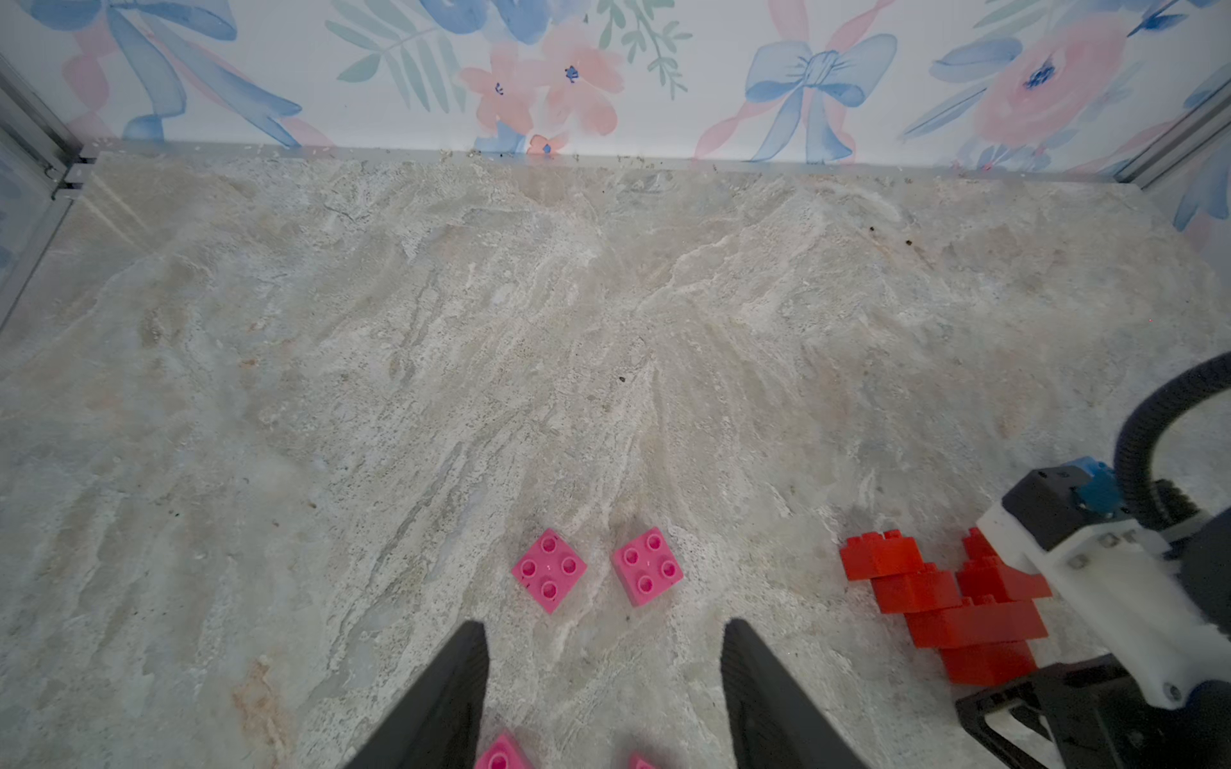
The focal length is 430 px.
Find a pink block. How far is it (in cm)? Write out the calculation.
Position in the image: (647, 567)
Edges: (620, 581), (672, 553)
Size in the image = √((672 - 620)² + (581 - 553)²) = 59 px
Physical size ≈ 3.4 cm
Depth = focal length · physical size / size in the image = 430 · 3.4 / 59 = 24.8 cm
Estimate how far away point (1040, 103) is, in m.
0.477
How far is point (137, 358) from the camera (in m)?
0.291
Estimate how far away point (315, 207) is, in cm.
36.2
